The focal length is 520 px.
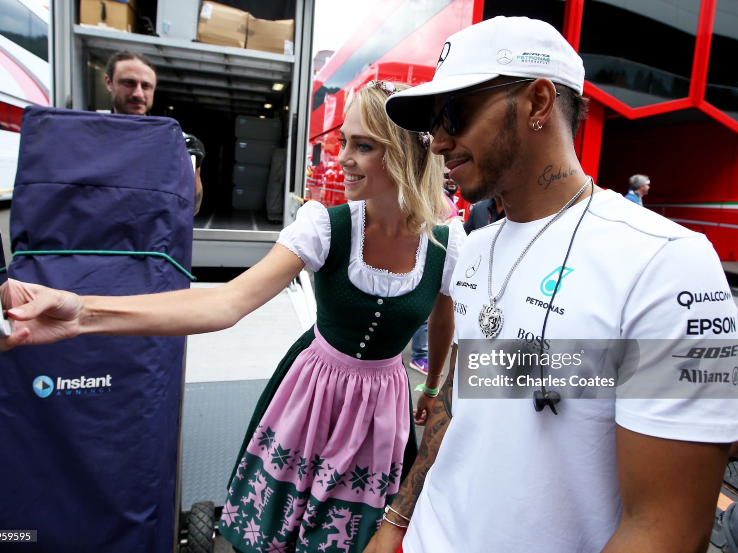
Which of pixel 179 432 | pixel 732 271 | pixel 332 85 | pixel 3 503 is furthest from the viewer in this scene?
pixel 332 85

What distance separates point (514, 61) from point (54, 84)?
5.02 m

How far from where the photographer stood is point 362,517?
1.72 m

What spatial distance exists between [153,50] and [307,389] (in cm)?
498

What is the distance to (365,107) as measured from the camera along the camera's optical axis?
1829mm

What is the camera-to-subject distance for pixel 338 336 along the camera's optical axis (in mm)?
1781

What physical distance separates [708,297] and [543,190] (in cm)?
39

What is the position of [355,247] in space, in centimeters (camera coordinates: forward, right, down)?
(180, -5, -10)

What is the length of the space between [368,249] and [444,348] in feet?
1.82

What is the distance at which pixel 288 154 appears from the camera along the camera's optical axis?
571 centimetres

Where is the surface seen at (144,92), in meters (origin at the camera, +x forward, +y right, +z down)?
(3.54, -1.53, -1.25)

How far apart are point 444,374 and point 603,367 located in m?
3.97

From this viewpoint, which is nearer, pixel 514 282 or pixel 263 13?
pixel 514 282

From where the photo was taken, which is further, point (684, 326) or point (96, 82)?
point (96, 82)

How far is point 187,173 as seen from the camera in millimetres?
1754

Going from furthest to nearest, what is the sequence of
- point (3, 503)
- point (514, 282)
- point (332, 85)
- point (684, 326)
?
point (332, 85) > point (3, 503) > point (514, 282) > point (684, 326)

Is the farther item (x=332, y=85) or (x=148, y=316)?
(x=332, y=85)

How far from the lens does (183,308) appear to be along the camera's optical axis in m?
1.26

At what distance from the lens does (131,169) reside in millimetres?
1599

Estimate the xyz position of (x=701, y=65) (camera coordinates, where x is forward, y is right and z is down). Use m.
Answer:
(9.02, 5.85, -3.71)

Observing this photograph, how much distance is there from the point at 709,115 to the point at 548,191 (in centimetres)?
1080

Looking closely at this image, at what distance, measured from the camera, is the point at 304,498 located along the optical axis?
68.3 inches

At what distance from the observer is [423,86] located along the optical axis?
113 centimetres
